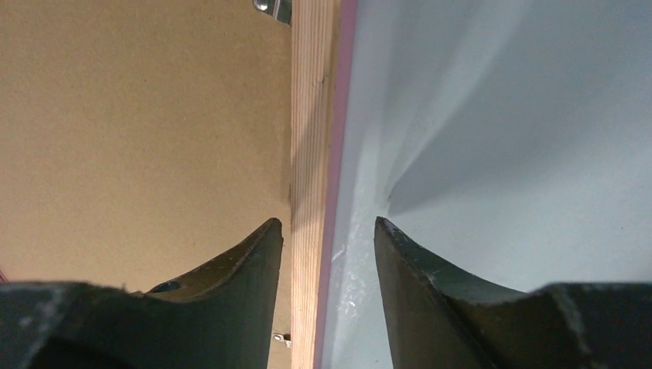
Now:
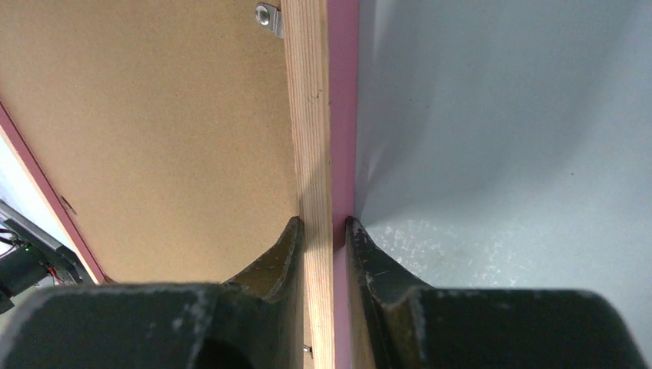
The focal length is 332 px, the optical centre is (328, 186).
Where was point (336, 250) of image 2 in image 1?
on the gripper
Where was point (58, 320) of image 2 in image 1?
on the gripper
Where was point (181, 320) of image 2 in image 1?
on the gripper
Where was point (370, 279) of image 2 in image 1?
on the gripper
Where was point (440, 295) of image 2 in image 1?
on the gripper
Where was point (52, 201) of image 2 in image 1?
out of view
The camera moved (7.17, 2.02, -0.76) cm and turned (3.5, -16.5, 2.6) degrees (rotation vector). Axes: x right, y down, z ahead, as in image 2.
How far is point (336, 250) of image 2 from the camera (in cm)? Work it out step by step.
Match in image 1: it moves with the camera, so can't triangulate
Estimated depth ~ 10.2 cm
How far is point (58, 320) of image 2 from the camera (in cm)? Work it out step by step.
Match in image 1: it moves with the camera, so can't triangulate
Estimated depth ~ 3.2 cm
